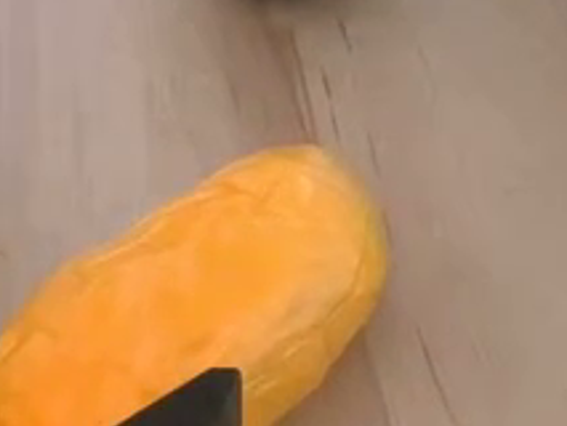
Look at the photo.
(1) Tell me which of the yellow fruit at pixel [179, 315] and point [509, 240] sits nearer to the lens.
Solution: The yellow fruit at pixel [179, 315].
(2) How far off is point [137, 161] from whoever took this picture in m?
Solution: 0.253 m.
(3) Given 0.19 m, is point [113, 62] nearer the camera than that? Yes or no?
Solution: No.
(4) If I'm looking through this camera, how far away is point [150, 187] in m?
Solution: 0.248 m.
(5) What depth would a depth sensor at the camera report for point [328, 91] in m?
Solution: 0.266 m.
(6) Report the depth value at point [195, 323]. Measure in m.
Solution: 0.171 m.
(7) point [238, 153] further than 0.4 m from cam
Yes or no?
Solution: No.
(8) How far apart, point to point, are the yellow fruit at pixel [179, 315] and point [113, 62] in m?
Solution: 0.126 m.
